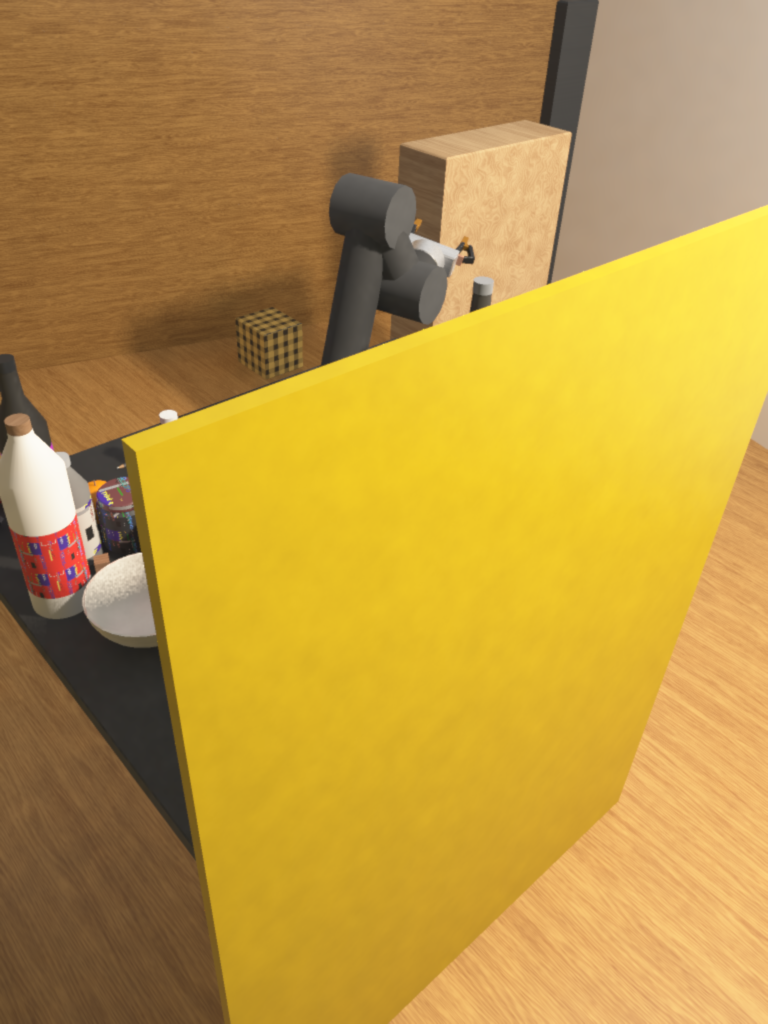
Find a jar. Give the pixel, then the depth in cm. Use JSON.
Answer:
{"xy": [118, 517], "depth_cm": 128.1}

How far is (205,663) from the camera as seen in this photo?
72.9 cm

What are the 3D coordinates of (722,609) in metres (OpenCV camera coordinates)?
(1.067, 0.307, 2.629)

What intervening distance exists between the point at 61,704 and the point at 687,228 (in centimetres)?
301.8

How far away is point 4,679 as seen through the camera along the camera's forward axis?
228.6 cm

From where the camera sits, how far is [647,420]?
110.4cm

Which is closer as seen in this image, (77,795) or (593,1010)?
(593,1010)

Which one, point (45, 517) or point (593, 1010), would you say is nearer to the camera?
point (45, 517)

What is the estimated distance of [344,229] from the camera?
132.9cm

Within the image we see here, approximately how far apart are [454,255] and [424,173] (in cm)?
60.9

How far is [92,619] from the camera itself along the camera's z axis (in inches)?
45.62

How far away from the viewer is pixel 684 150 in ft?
11.228

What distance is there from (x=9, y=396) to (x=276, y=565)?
71.3cm

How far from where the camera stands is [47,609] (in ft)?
3.953

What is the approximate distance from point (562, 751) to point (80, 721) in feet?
4.255

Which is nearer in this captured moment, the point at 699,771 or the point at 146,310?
the point at 699,771

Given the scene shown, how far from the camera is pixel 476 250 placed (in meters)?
2.122

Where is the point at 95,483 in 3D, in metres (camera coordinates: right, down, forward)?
(-0.471, -0.047, 1.361)
